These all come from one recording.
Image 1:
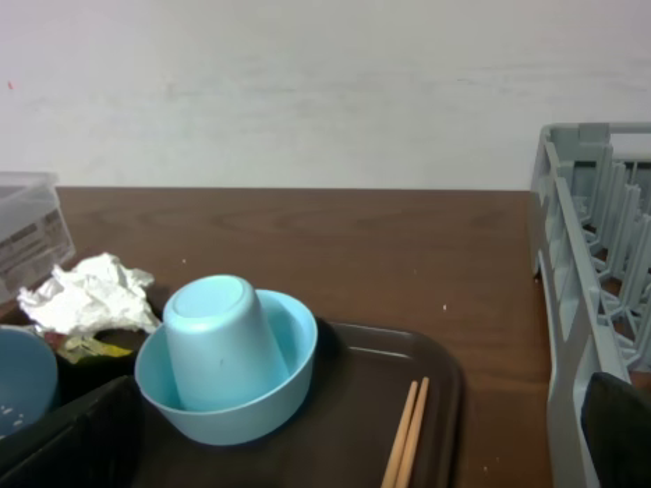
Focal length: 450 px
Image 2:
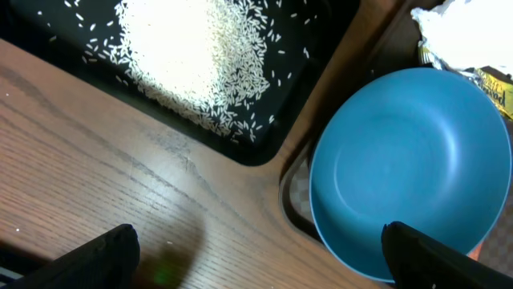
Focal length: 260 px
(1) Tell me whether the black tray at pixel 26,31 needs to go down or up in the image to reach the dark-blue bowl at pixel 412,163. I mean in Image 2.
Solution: down
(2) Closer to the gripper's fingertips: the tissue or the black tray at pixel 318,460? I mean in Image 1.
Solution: black tray
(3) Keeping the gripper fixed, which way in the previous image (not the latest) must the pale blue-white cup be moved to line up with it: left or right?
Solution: right
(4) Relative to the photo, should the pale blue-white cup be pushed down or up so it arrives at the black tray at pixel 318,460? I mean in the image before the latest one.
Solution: down
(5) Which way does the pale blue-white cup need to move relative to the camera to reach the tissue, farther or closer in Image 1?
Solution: farther
